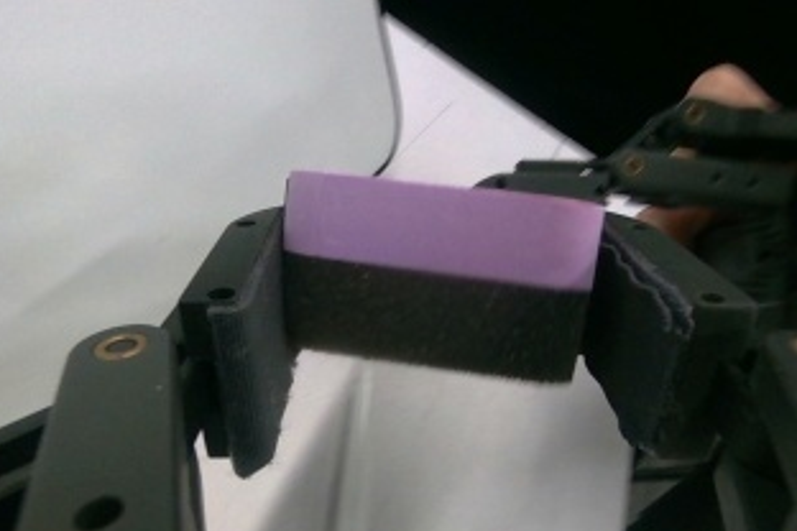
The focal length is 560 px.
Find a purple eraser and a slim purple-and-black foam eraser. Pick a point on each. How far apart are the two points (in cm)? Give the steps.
Purple eraser: pixel (486, 233), depth ≈ 9.8 cm
Slim purple-and-black foam eraser: pixel (440, 271), depth ≈ 9.9 cm
Difference across the image ≈ 1.0 cm
Depth difference = 9.9 − 9.8 = 0.1 cm
Distance = √(difference across the image² + depth difference²) = √(1.0² + 0.1²) = 1.0 cm
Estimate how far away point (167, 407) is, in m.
0.07
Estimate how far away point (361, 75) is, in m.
0.27
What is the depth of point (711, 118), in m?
0.15
